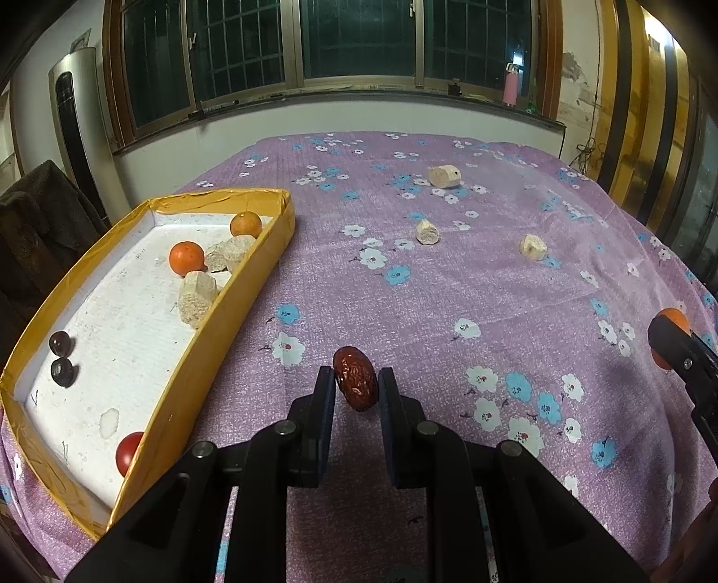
How far apart are the spot at (462,183) and the spot at (365,442) in real space, point to point? -> Around 36.7 centimetres
Which would the camera see as farther away: the spot at (235,83) or the spot at (387,526)? -> The spot at (235,83)
Estimate the camera's range to the spot at (462,183). -> Around 35.5 centimetres
